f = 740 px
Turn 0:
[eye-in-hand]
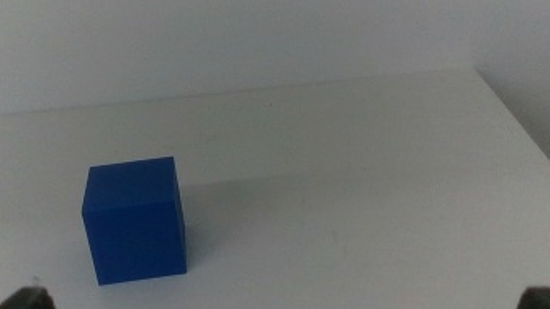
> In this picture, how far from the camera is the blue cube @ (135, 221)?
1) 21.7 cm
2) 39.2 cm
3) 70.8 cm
2
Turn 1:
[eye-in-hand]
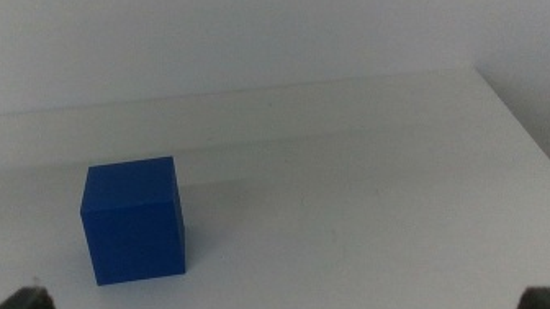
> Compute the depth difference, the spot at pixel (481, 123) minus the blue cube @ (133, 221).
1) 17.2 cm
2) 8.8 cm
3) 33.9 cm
1
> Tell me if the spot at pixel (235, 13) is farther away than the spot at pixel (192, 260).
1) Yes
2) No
1
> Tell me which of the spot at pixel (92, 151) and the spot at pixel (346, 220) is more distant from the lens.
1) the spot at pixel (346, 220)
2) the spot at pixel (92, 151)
2
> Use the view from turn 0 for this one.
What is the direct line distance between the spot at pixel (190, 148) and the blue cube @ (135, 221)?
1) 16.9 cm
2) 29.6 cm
1
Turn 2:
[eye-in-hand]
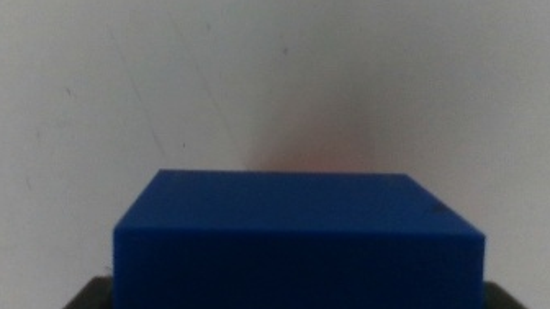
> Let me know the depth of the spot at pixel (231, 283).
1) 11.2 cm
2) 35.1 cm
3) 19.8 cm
1
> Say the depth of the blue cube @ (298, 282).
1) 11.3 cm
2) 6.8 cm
1
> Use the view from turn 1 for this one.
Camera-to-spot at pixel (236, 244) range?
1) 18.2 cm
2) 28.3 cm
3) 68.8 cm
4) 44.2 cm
4
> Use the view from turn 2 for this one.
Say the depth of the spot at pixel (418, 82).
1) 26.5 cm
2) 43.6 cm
1
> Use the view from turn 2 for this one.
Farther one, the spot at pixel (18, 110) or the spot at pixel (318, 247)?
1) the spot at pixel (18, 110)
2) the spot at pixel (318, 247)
1
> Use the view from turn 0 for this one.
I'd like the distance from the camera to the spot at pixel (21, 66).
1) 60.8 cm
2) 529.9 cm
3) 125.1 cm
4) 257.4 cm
1
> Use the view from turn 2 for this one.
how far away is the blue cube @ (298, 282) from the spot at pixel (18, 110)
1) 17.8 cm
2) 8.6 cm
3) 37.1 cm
1
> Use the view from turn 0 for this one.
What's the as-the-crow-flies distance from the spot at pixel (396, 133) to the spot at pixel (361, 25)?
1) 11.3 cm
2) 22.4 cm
1
